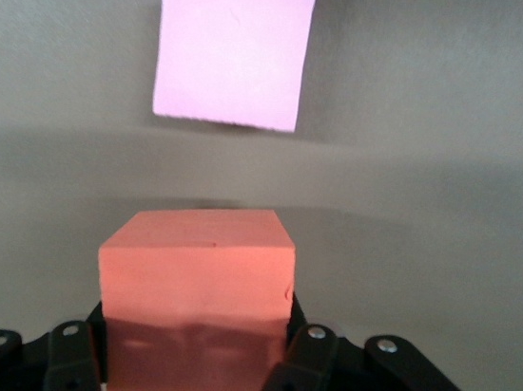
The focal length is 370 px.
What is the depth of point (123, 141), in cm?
21.2
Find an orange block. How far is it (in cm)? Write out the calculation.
Location: (197, 282)
Opposite edges: (102, 300), (291, 300)
Size in pixels = 291 − 102 = 189 px
True size ≈ 6.0 cm
Distance = focal length × true size ÷ size in pixels = 370 × 6.0 ÷ 189 = 11.7 cm
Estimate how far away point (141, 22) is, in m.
0.20
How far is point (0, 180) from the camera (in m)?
0.22
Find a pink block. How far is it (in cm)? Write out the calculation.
Location: (237, 13)
Opposite edges: (161, 30), (305, 49)
Size in pixels = √((305 − 161)² + (49 − 30)²) = 145 px
True size ≈ 5.9 cm
Distance = focal length × true size ÷ size in pixels = 370 × 5.9 ÷ 145 = 15.1 cm
